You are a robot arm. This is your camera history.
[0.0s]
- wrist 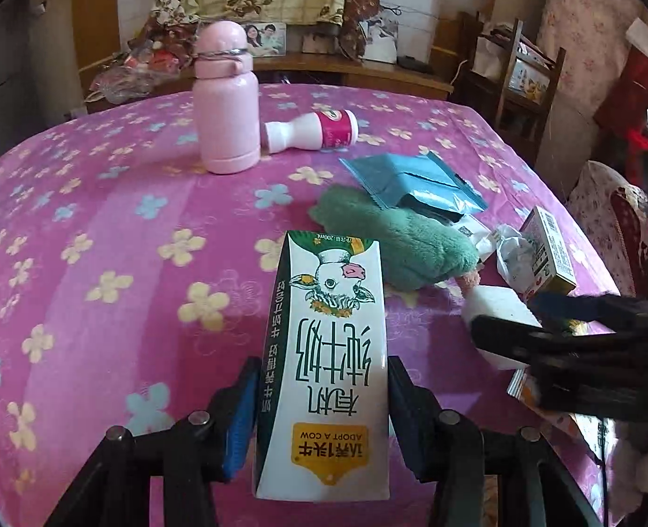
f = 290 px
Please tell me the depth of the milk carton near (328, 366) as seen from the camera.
10.1 centimetres
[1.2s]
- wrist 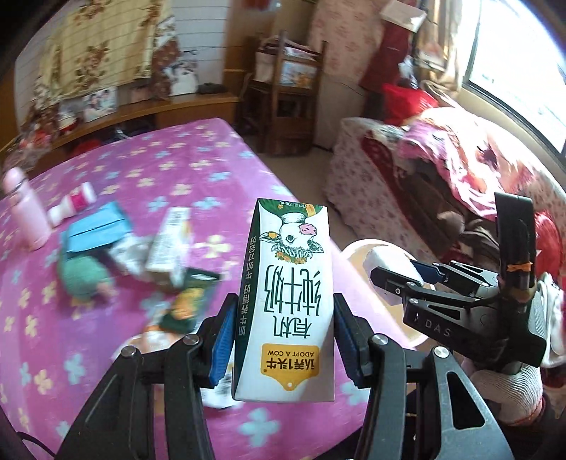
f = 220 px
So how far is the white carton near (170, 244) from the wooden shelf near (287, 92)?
138.0 centimetres
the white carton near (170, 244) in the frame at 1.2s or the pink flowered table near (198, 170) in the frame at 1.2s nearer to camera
The white carton
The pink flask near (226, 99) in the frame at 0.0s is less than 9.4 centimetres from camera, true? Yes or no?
No
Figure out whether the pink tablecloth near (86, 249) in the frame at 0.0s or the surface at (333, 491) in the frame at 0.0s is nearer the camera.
The surface at (333, 491) in the frame at 0.0s
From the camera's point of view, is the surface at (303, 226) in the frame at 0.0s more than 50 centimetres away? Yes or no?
No
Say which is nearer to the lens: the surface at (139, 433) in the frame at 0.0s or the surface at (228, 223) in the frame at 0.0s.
The surface at (139, 433) in the frame at 0.0s
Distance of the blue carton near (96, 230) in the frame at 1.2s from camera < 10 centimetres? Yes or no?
No
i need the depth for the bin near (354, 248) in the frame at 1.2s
45.8 centimetres
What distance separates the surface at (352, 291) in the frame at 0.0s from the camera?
12.1 centimetres
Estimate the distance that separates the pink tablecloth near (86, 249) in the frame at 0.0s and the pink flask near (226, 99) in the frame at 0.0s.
19.6 centimetres
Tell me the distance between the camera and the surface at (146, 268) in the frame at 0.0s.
20.2 centimetres
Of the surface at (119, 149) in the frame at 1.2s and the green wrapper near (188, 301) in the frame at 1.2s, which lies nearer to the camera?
The green wrapper near (188, 301) in the frame at 1.2s
